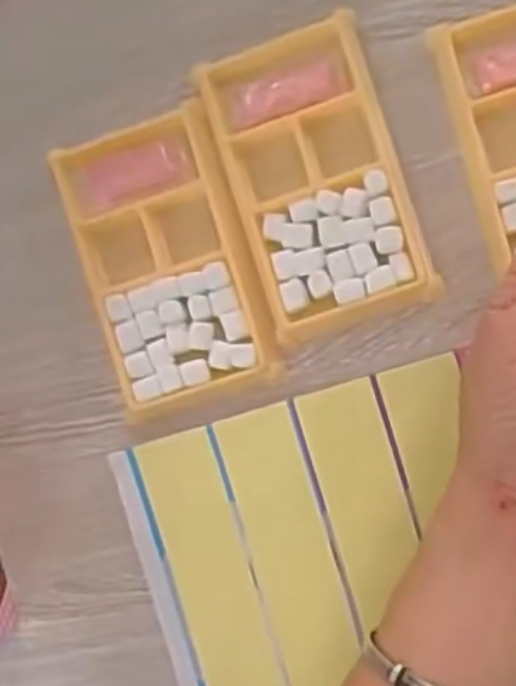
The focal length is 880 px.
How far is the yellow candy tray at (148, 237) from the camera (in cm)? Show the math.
Opposite edges: (121, 128), (208, 400)
Physical size: about 13.4 cm
Size in the image = sqrt((208 - 121)^2 + (400 - 128)^2) = 286 px
Distance = focal length * physical size / size in the image = 880 * 13.4 / 286 = 41.2 cm
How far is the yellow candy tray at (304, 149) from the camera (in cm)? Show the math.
Opposite edges: (273, 38), (364, 319)
Physical size: about 13.6 cm
Size in the image = sqrt((364 - 273)^2 + (319 - 38)^2) = 295 px
Distance = focal length * physical size / size in the image = 880 * 13.6 / 295 = 40.6 cm
